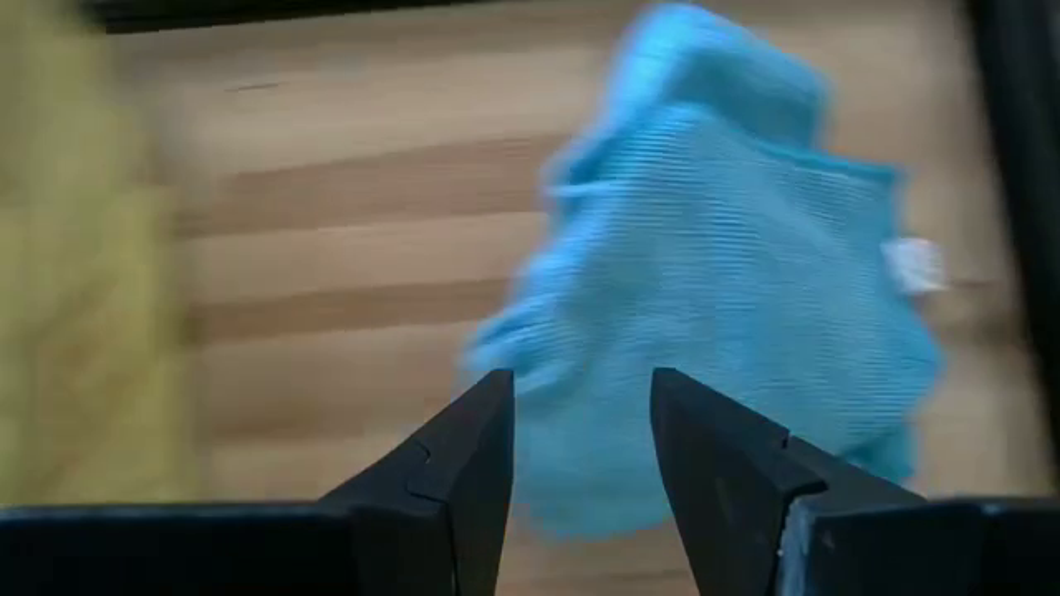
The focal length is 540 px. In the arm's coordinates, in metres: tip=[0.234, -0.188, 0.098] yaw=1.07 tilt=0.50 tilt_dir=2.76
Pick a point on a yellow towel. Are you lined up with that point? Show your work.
Yellow towel: at (93, 406)
Where the gripper would land: (586, 385)
Error right in the image ~ -0.164 m
Error up in the image ~ -0.008 m
Image right, in the arm's axes = (cos(yaw), sin(yaw)) = (cos(1.07), sin(1.07)) = (0.480, 0.877)
Image up, in the arm's axes = (-sin(yaw), cos(yaw)) = (-0.877, 0.480)
Move = error right * image right + error up * image up = -0.164 * (0.480, 0.877) + (-0.008) * (-0.877, 0.480) = (-0.072, -0.148) m
Goal = tip + move = (0.234, -0.188) + (-0.072, -0.148) = (0.162, -0.336) m
Distance to move = sqrt((-0.072)**2 + (-0.148)**2) = 0.165 m
Lined up (within 0.02 m)? 0.165 >= 0.02, so no
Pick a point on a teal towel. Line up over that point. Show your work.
Teal towel: at (708, 270)
Where the gripper would land: (586, 385)
Error right in the image ~ 0.042 m
Error up in the image ~ 0.039 m
Image right, in the arm's axes = (cos(yaw), sin(yaw)) = (cos(1.07), sin(1.07)) = (0.480, 0.877)
Image up, in the arm's axes = (-sin(yaw), cos(yaw)) = (-0.877, 0.480)
Move = error right * image right + error up * image up = 0.042 * (0.480, 0.877) + 0.039 * (-0.877, 0.480) = (-0.014, 0.056) m
Goal = tip + move = (0.234, -0.188) + (-0.014, 0.056) = (0.220, -0.132) m
Distance to move = sqrt((-0.014)**2 + 0.056**2) = 0.058 m
Lined up before the move (within 0.02 m)? 0.058 >= 0.02, so no
